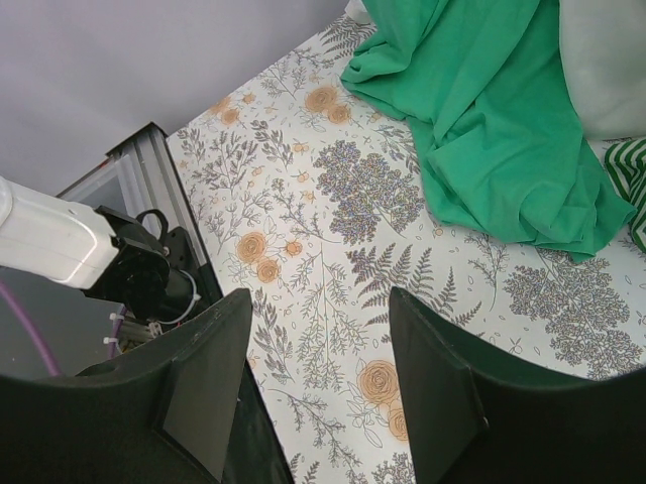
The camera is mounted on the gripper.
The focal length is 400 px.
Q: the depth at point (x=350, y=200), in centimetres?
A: 45.4 cm
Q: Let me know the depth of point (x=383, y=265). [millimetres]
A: 411 mm
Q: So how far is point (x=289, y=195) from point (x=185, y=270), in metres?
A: 0.159 m
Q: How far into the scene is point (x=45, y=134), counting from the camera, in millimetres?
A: 563 mm
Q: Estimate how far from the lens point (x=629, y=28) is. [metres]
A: 0.283 m
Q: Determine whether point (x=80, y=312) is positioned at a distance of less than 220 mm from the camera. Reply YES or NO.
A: NO
